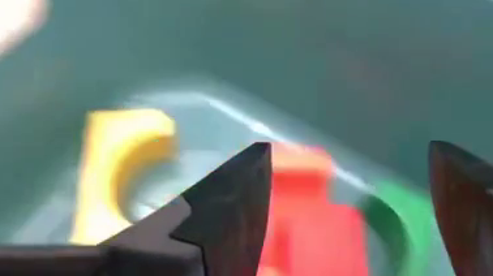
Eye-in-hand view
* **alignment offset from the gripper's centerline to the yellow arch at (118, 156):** Left: 91 millimetres, down: 35 millimetres.
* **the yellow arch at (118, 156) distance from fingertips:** 116 millimetres.
